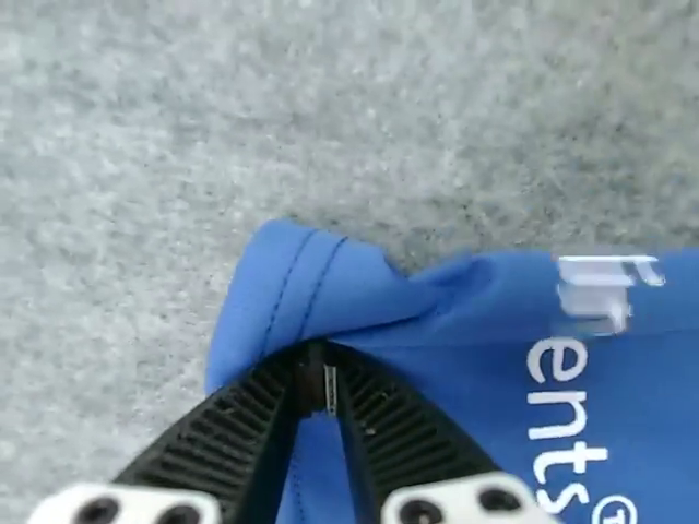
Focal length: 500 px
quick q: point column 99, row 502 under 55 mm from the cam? no
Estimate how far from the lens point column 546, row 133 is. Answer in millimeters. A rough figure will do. about 100 mm
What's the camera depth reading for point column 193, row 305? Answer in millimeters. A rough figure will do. about 116 mm
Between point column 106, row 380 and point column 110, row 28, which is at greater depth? point column 106, row 380
